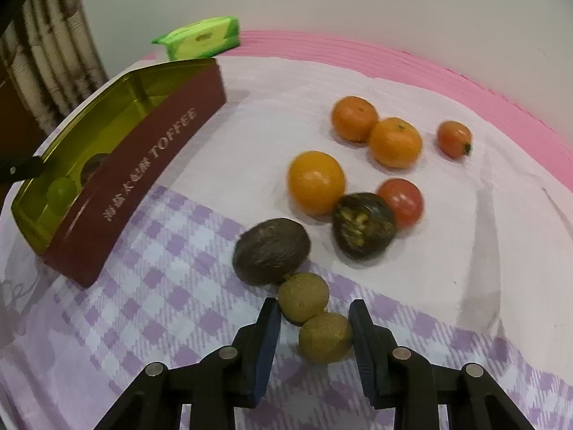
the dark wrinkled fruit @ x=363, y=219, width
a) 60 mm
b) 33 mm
b
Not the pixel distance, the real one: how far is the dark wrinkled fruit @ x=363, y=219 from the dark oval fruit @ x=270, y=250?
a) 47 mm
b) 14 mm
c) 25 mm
a
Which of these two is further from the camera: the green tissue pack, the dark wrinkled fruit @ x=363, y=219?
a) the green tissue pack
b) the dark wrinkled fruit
a
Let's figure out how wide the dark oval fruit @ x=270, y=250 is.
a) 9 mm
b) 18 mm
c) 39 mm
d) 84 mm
c
